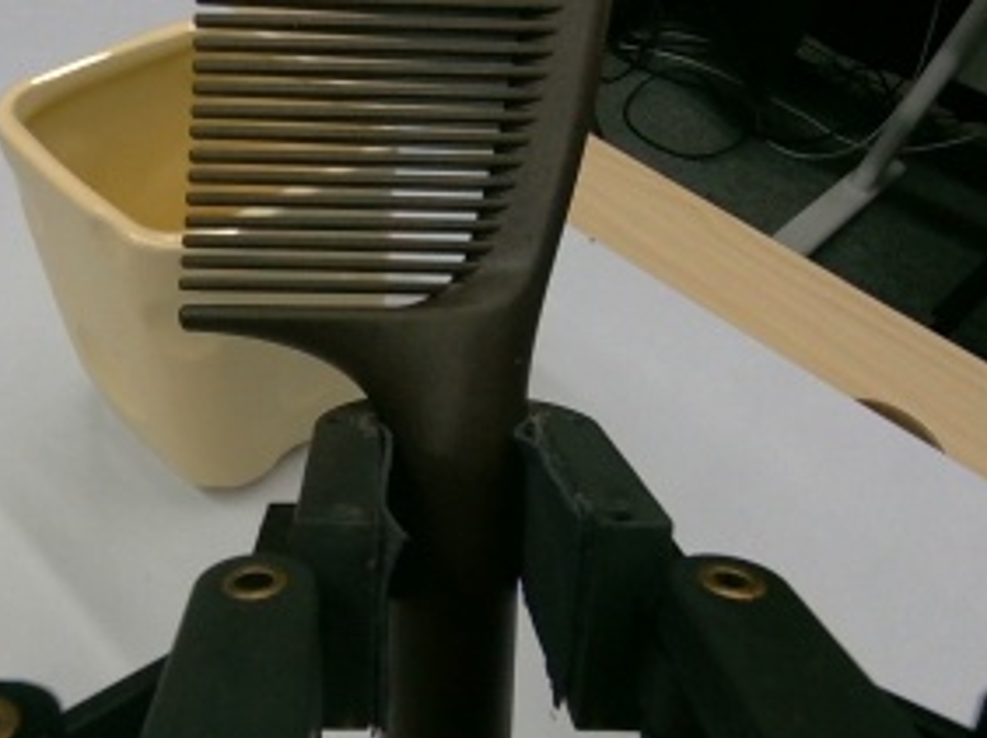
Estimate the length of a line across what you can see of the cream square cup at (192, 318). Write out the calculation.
Actual span ~ 12.5 cm
Edges: (75, 65), (263, 471)
Span in the image = sqrt((263 - 75)**2 + (471 - 65)**2) = 447 px
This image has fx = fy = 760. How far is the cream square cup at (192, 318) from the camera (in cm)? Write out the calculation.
Distance = focal length * actual span / span in the image = 760 * 12.5 / 447 = 21.3 cm
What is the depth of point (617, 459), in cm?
8.6
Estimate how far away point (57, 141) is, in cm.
20.4
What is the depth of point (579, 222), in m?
0.379
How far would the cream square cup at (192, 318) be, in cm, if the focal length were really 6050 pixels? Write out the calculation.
Distance = focal length * actual span / span in the image = 6050 * 12.5 / 447 = 169.2 cm
